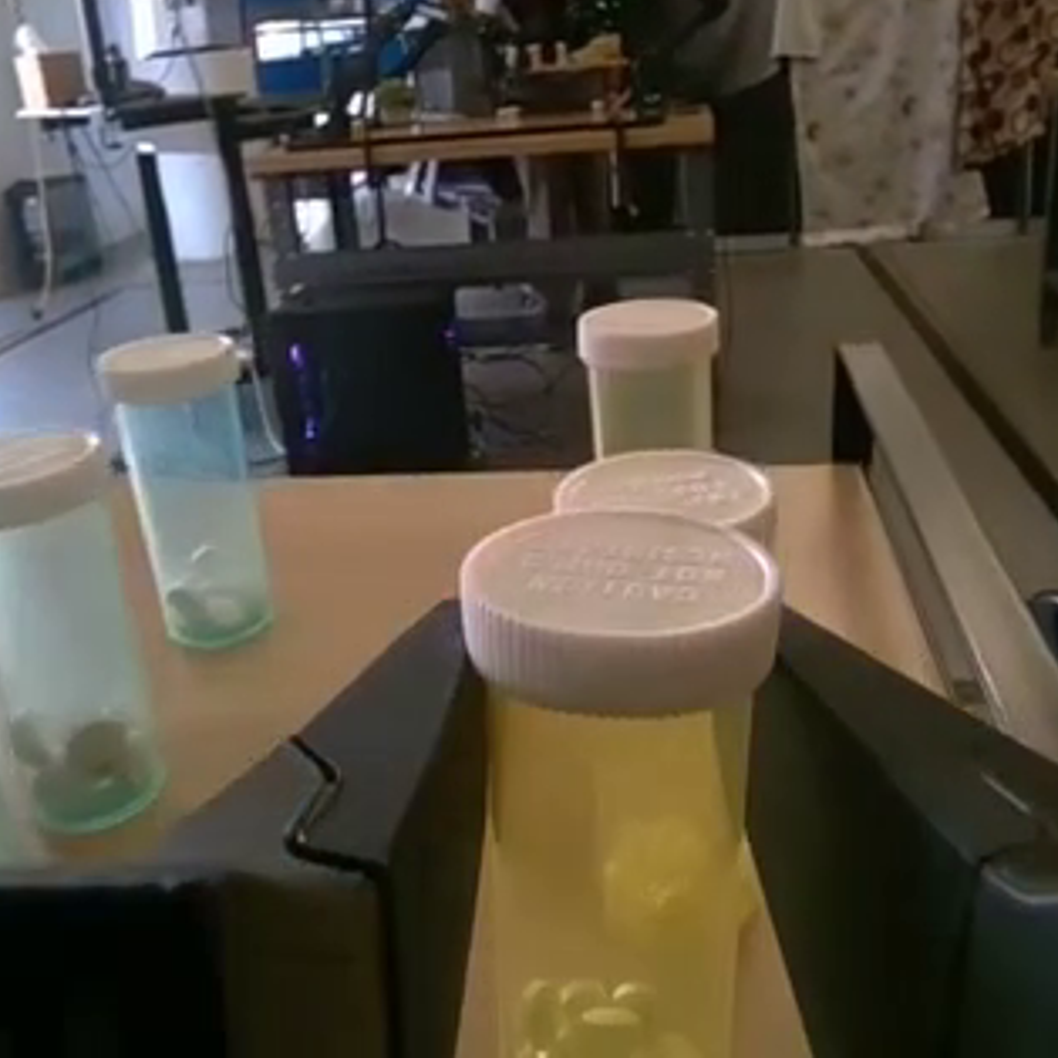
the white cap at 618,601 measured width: 0.025 m.
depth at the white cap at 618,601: 0.085 m.
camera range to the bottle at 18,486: 0.154 m.
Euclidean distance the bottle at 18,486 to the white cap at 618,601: 0.104 m.
